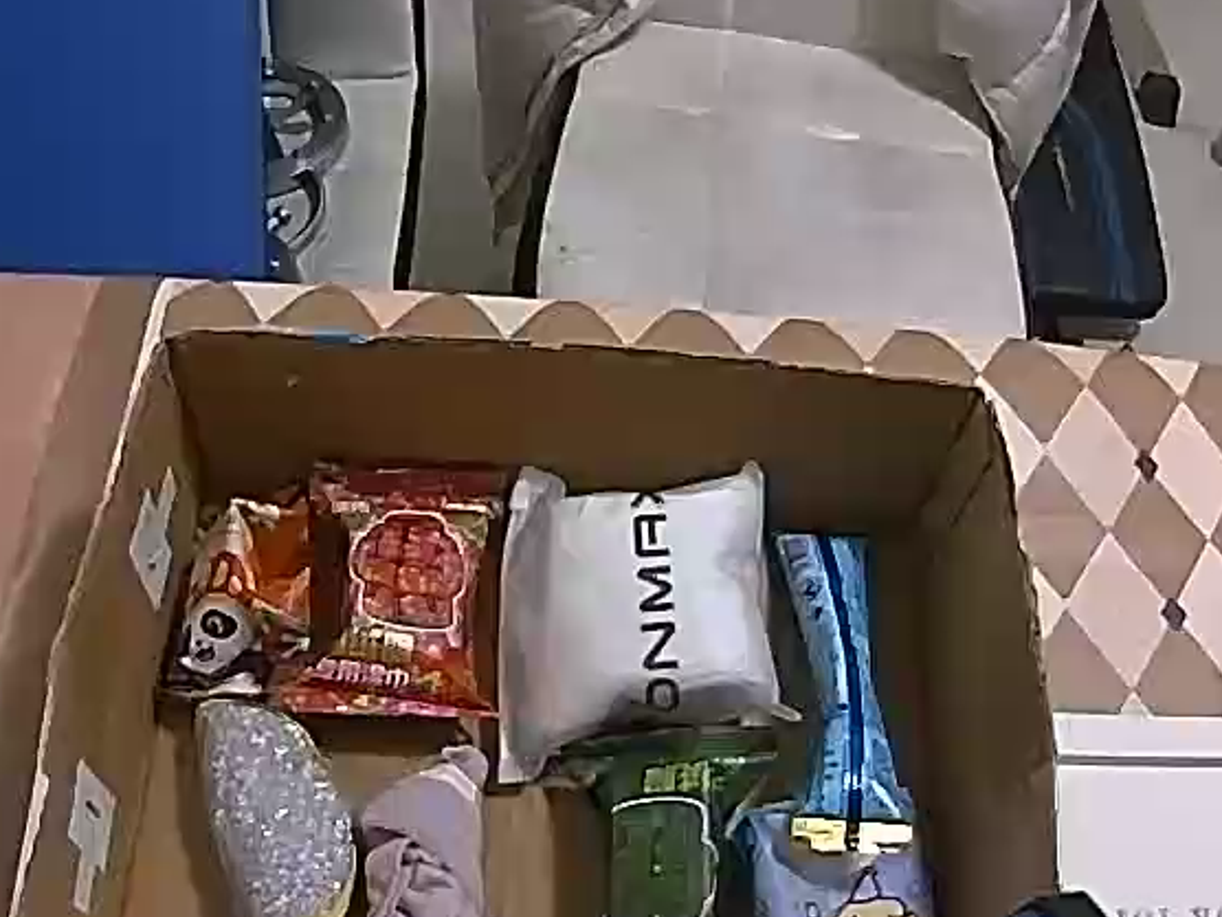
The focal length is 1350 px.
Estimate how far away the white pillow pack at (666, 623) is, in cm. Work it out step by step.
Actual span ~ 10.1 cm
Edge pixels: (502, 627), (768, 622)
Span in pixels = sqrt((768 - 502)**2 + (627 - 622)**2) = 266 px
Distance = focal length * actual span / span in pixels = 1350 * 10.1 / 266 = 51.3 cm
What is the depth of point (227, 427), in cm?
54.3
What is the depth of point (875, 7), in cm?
113.1
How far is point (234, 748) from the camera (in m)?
0.484
